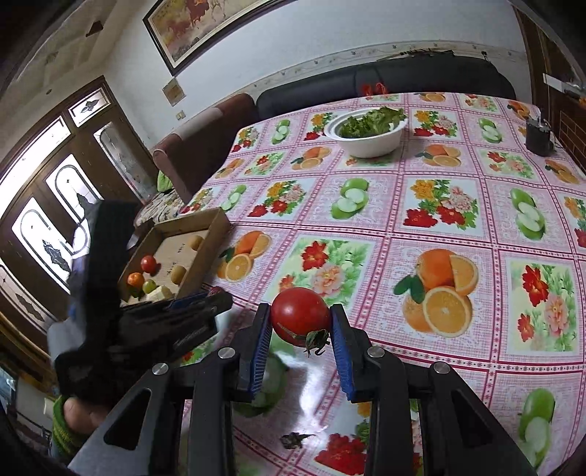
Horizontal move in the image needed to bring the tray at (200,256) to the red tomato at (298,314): right.
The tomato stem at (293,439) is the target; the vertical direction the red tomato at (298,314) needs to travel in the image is down.
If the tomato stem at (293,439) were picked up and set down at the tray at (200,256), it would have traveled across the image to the left.
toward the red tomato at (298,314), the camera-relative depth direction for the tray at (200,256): closer
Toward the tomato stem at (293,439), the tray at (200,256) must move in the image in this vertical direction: down.
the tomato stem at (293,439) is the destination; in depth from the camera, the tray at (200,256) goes closer
